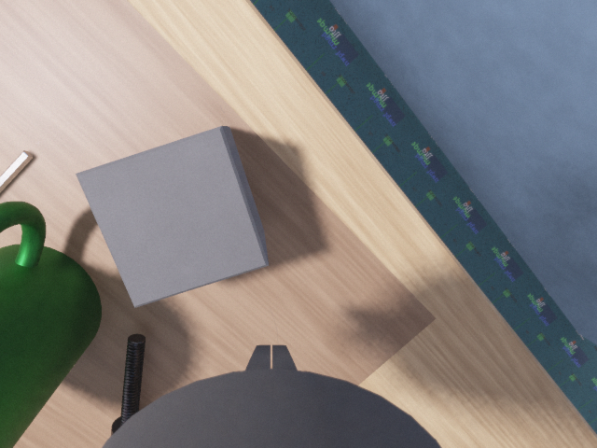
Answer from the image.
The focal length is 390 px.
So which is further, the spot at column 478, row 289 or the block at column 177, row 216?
The spot at column 478, row 289.

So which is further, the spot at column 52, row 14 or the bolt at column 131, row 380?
The bolt at column 131, row 380.

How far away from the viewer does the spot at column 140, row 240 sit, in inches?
5.8 inches.

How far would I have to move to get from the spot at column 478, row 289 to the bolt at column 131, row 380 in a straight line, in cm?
20.8 centimeters.

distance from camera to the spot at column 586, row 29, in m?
0.478 meters.

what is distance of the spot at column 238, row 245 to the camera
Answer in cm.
15.4 centimeters.

